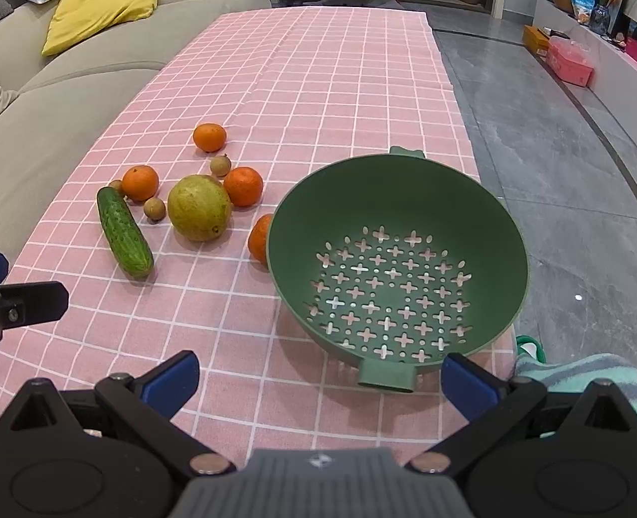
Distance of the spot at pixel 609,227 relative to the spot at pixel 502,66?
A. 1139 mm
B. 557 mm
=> A. 1139 mm
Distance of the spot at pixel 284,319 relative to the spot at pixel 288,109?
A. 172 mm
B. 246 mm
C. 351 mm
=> C. 351 mm
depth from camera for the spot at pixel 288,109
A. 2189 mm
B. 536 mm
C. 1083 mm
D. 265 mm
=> B. 536 mm
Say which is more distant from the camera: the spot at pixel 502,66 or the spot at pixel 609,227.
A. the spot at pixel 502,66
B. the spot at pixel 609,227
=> A. the spot at pixel 502,66
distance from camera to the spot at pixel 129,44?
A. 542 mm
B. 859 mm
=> B. 859 mm
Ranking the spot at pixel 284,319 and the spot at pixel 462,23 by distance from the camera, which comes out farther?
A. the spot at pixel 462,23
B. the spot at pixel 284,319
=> A. the spot at pixel 462,23
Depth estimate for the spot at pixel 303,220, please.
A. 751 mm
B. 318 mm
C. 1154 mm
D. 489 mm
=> B. 318 mm
